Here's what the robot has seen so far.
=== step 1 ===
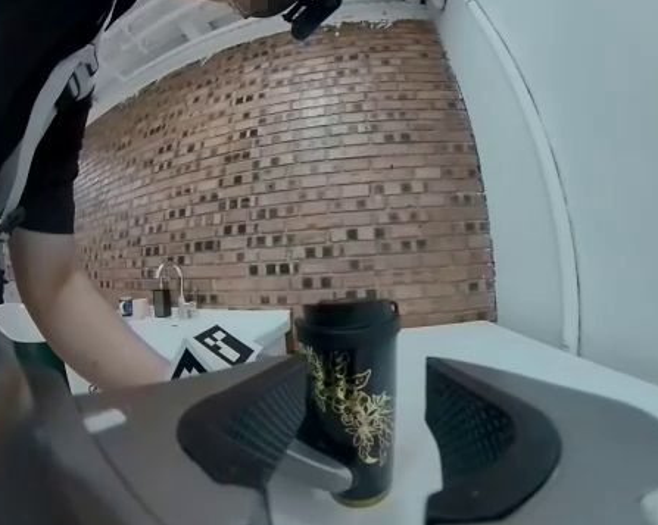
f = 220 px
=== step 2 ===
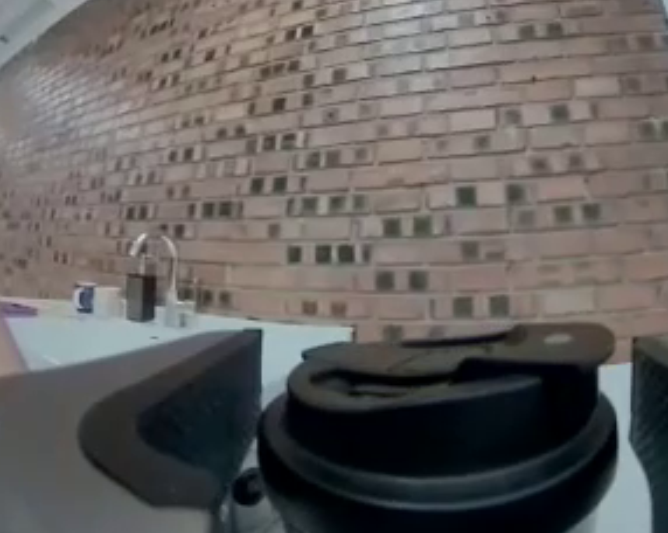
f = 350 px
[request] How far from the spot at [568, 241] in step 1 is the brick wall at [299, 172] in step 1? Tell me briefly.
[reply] Approximately 0.953 m.
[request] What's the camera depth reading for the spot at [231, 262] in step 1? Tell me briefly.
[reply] Roughly 0.962 m.
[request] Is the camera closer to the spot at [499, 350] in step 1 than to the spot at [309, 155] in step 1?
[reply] Yes
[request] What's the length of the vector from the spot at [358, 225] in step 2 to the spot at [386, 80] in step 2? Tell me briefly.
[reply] Around 0.373 m.
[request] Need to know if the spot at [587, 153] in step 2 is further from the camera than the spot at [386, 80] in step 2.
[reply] No
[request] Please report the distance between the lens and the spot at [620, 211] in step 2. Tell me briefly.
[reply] That's 0.564 m.
